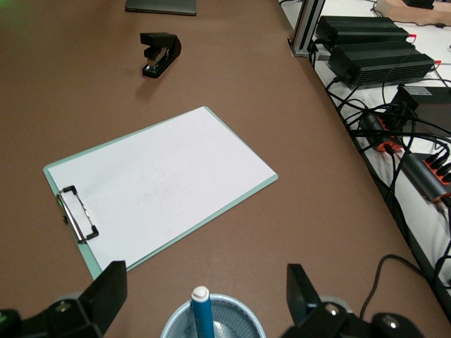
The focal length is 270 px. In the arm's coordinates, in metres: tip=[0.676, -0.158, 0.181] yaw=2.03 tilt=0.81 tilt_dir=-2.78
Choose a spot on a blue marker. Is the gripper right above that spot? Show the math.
Blue marker: at (201, 313)
Going straight down, the gripper lands at: (204, 301)
Offset right in the picture ≈ -0.001 m
Offset up in the picture ≈ -0.007 m
Picture right, in the arm's axes = (cos(yaw), sin(yaw)) = (cos(2.03), sin(2.03)) = (-0.443, 0.896)
Picture up, in the arm's axes = (-sin(yaw), cos(yaw)) = (-0.896, -0.443)
Move = offset right · picture right + offset up · picture up = -0.001 · (-0.443, 0.896) + (-0.007) · (-0.896, -0.443) = (0.007, 0.002) m
Goal = tip + move = (0.676, -0.158) + (0.007, 0.002) = (0.683, -0.156) m
Distance to move = √(0.007² + 0.002²) = 0.007 m
Lined up (within 0.02 m)? 0.007 < 0.02, so yes
